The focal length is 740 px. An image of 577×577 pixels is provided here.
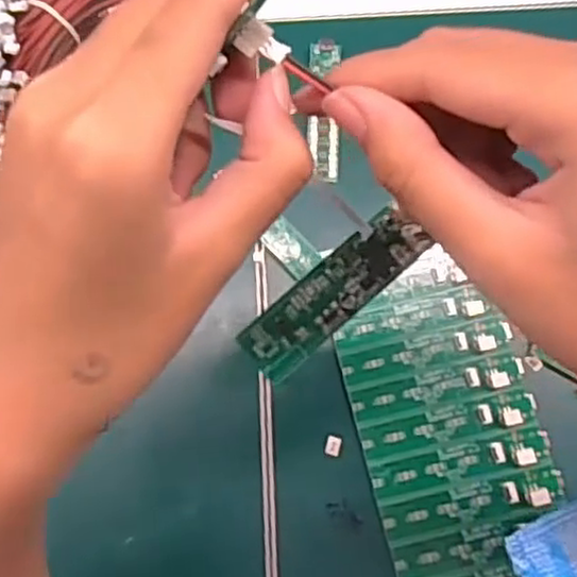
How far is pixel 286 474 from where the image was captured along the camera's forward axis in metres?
0.381

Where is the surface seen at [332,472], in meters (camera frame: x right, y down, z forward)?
(0.020, 0.085, 0.380)

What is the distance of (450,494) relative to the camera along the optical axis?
374 millimetres

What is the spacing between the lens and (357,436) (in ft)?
1.252

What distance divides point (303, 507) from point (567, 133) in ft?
0.872

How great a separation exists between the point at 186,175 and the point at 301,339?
0.092 metres

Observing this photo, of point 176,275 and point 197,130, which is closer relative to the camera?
point 176,275

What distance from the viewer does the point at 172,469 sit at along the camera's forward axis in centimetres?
38.2

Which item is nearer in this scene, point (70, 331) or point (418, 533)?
point (70, 331)

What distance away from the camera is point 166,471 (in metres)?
0.382

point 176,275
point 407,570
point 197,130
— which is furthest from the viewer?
point 407,570

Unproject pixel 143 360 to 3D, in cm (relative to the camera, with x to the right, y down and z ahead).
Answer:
(-3.4, 1.6, 17.8)

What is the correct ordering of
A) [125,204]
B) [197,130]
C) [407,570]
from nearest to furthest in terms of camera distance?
[125,204] → [197,130] → [407,570]

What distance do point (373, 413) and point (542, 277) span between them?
226 millimetres

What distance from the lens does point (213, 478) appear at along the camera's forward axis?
0.382 m

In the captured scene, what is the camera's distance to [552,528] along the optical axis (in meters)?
0.253

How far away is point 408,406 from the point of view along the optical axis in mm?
382

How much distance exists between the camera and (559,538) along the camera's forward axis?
0.828 feet

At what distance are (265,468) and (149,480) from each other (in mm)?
57

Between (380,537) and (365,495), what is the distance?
1.9cm

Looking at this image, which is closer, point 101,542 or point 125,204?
point 125,204

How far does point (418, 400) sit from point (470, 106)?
0.239 metres

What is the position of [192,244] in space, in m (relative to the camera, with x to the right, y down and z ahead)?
(-0.022, -0.010, 0.172)
